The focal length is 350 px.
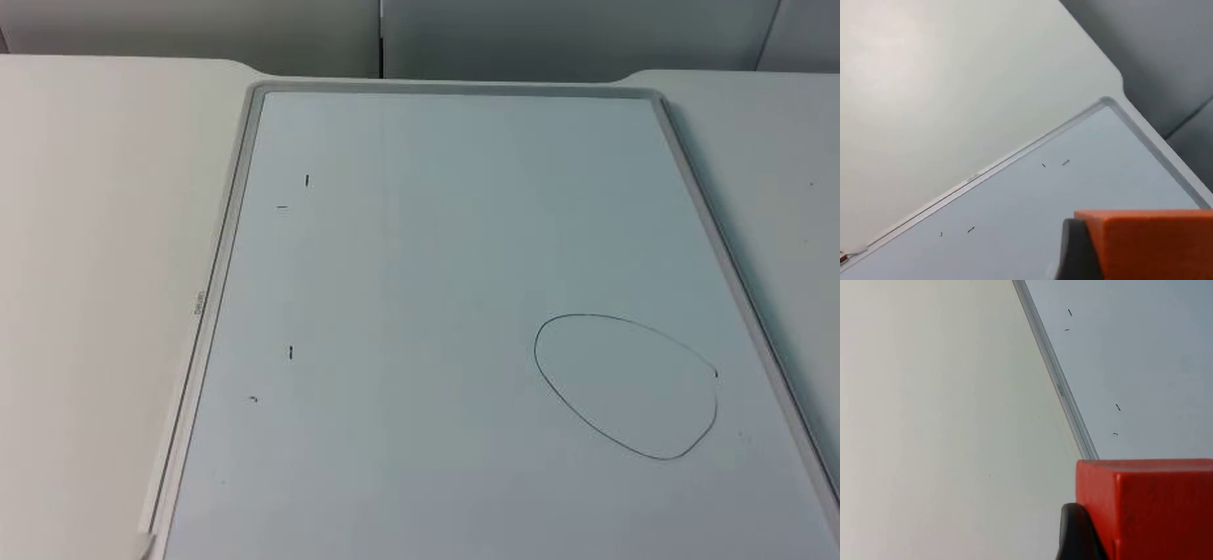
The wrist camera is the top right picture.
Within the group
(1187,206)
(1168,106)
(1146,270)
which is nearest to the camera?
(1146,270)

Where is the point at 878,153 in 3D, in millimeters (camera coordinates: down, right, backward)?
(5, -225, -545)

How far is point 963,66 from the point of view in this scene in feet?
2.064

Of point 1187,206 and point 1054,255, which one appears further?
point 1187,206

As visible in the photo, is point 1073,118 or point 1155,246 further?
point 1073,118

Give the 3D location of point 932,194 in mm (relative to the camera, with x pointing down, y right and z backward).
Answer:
(65, -139, -532)

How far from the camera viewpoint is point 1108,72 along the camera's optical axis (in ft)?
2.208

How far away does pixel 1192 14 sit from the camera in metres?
0.567

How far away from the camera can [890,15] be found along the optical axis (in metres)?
0.647

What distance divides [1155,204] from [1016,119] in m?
0.266

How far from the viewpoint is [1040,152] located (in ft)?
1.905

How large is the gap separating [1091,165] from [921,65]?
338 millimetres

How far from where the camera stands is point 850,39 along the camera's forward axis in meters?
0.615

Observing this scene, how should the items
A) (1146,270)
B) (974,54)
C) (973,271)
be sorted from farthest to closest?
(974,54), (973,271), (1146,270)

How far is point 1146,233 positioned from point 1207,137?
638 mm

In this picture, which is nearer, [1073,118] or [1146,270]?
[1146,270]

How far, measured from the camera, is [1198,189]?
59.6 cm

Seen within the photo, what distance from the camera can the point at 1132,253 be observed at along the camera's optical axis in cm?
8.7

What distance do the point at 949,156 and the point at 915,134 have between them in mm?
64

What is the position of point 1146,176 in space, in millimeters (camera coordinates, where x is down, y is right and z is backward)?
(43, 200, -592)

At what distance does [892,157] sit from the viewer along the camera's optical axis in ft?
1.789

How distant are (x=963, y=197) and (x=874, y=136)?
0.559ft

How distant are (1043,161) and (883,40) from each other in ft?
1.150
